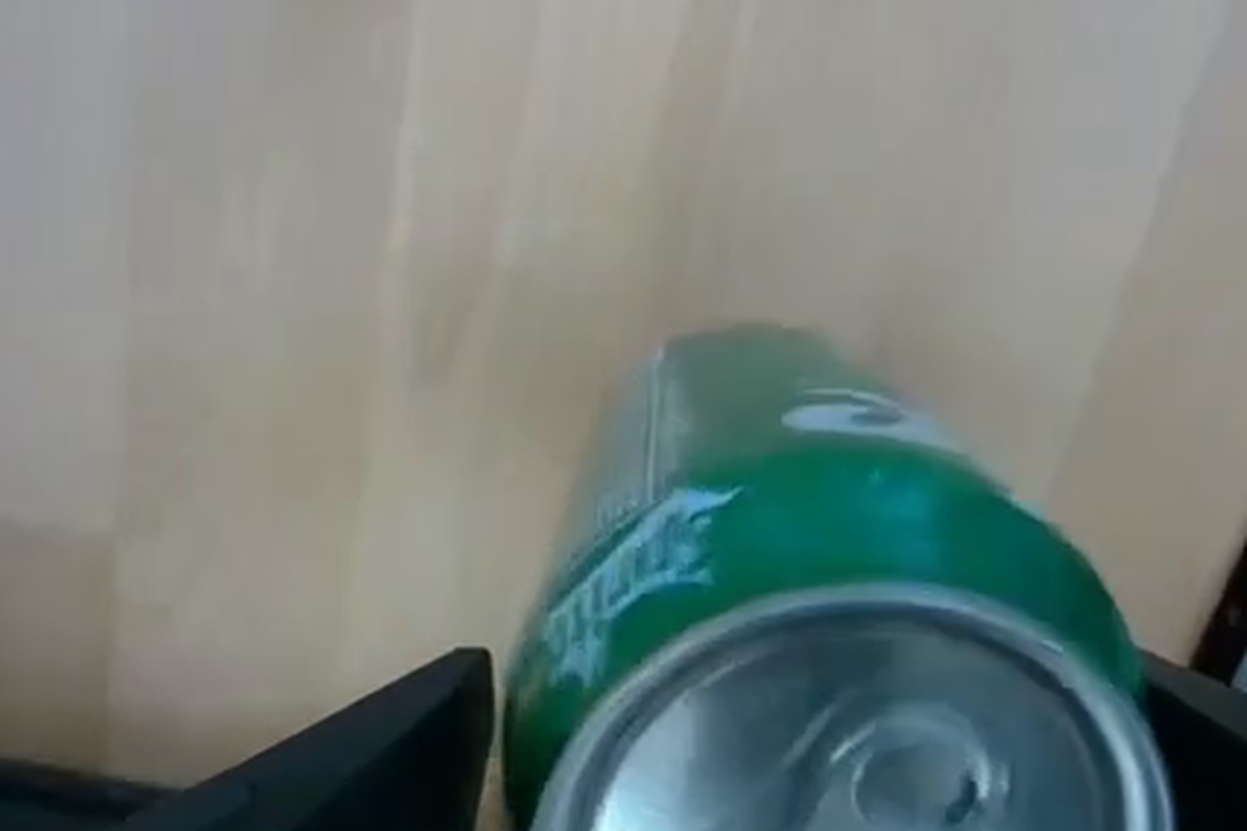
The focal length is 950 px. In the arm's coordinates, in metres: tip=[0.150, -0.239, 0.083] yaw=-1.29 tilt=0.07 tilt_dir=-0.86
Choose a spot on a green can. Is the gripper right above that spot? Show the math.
Green can: pixel (762, 583)
Spot straight below the gripper: (783, 687)
Gap right in the picture ≈ -0.007 m
Gap up in the picture ≈ 0.026 m
Picture right, in the arm's axes = (cos(yaw), sin(yaw)) = (cos(-1.29), sin(-1.29)) = (0.277, -0.961)
Picture up, in the arm's axes = (-sin(yaw), cos(yaw)) = (0.961, 0.277)
Move = gap right × picture right + gap up × picture up = -0.007 × (0.277, -0.961) + 0.026 × (0.961, 0.277) = (0.023, 0.014) m
Target = tip + move = (0.150, -0.239) + (0.023, 0.014) = (0.173, -0.225) m
Length of the move = √(0.023² + 0.014²) = 0.027 m
Lined up (within 0.02 m)? 0.027 ≥ 0.02, so no
